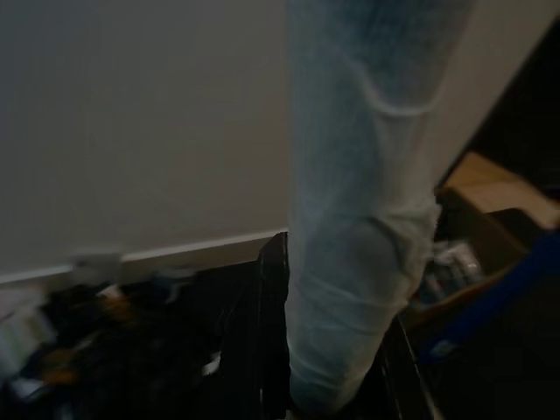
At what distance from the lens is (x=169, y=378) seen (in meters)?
0.570

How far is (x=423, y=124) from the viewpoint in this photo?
4.8 centimetres

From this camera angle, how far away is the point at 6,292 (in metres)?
0.588

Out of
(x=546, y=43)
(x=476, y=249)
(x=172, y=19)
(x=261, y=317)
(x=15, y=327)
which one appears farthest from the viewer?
(x=476, y=249)

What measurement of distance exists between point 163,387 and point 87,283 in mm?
232

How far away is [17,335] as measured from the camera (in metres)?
0.561

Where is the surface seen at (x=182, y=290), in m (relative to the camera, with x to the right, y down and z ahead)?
(-0.208, 0.169, 0.733)

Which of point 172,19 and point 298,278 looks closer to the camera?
point 298,278

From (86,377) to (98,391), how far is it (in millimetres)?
26

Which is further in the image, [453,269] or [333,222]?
[453,269]

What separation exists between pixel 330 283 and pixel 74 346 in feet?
1.910

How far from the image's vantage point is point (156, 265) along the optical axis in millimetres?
704

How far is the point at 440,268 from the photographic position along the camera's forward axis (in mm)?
838

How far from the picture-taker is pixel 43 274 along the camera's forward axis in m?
0.608

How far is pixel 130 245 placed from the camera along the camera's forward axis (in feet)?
2.150

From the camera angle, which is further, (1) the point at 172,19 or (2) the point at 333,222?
(1) the point at 172,19

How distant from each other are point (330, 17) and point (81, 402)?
59.9 cm

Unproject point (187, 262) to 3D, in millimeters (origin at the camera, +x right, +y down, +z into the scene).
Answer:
(-198, 112, 737)

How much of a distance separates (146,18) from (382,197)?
17.48 inches

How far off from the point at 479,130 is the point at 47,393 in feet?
3.236

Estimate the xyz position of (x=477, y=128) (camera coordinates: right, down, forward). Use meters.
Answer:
(0.460, -0.189, 0.847)

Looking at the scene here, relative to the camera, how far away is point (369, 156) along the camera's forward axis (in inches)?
1.92

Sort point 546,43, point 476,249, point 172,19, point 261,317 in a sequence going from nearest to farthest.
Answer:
point 261,317
point 172,19
point 546,43
point 476,249
